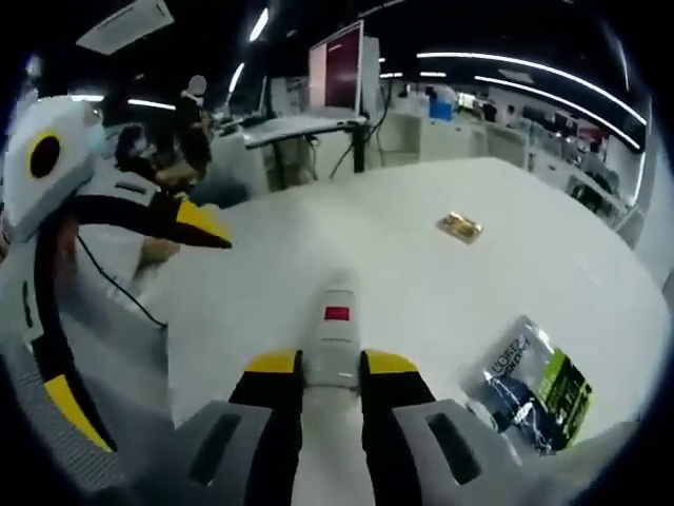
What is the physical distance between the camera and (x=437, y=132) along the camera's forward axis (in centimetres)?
207.2

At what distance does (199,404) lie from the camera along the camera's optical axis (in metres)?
0.133

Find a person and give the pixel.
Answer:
[195,116]

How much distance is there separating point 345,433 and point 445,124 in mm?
2658

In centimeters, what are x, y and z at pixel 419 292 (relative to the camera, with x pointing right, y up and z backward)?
(9.1, -4.1, -22.1)

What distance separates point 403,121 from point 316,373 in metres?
3.257

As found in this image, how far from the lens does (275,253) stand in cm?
28.9

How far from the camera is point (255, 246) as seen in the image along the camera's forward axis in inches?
12.03

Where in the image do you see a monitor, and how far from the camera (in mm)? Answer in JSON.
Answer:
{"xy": [337, 63], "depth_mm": 401}

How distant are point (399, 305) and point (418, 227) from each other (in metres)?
0.153

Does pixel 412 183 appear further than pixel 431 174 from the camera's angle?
No

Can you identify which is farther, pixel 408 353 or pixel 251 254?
pixel 251 254

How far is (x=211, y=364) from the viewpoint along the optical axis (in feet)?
0.543

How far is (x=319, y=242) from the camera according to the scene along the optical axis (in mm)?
301

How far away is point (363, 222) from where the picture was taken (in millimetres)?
336

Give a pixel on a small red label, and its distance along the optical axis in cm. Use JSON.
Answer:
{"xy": [336, 313], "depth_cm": 13.6}

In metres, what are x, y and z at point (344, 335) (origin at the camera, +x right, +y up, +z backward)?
(0.006, -0.045, -0.116)

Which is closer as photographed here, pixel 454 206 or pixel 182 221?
pixel 182 221

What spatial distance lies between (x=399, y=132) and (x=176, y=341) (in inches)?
129.28

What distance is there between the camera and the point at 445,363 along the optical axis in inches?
6.15
